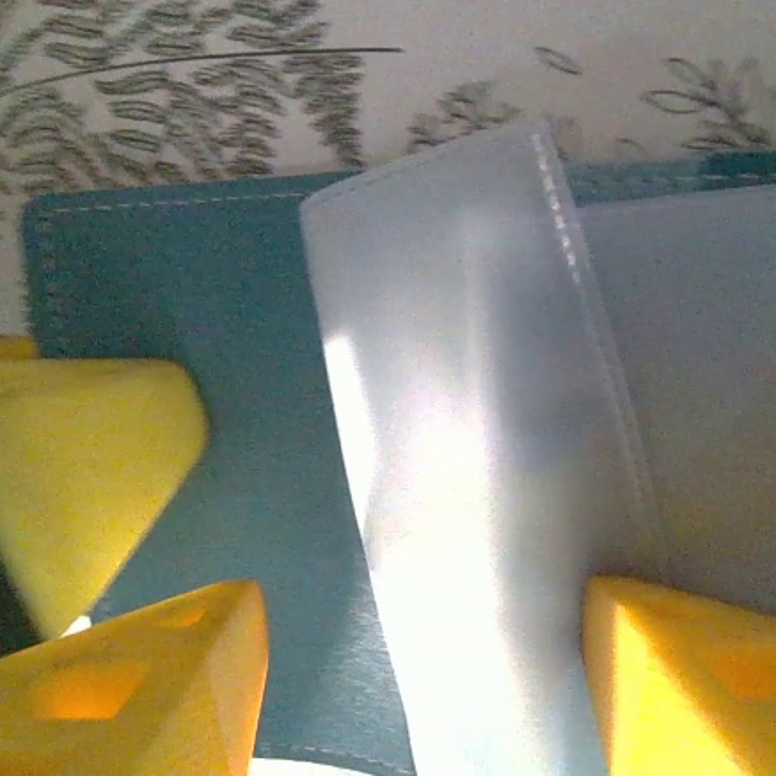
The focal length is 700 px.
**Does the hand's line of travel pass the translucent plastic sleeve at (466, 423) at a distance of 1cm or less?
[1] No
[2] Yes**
1

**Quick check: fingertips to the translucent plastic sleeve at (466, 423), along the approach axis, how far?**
11mm.

